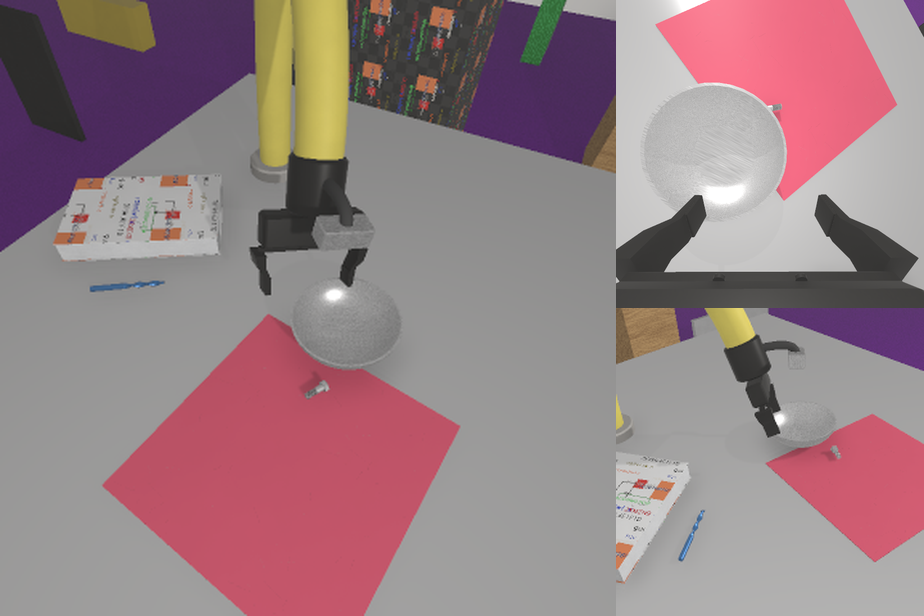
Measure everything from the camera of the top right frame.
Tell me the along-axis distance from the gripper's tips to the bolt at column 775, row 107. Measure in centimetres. 8.9 centimetres.
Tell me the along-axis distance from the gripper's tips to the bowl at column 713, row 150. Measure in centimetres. 5.9 centimetres.
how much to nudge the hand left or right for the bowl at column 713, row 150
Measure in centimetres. Best guess: 5.9 centimetres left.
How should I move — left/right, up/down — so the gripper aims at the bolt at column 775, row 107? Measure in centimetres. Adjust 2.1 centimetres right and 8.9 centimetres up.
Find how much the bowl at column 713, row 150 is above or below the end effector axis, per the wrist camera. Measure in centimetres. A correction of 3.6 centimetres up.
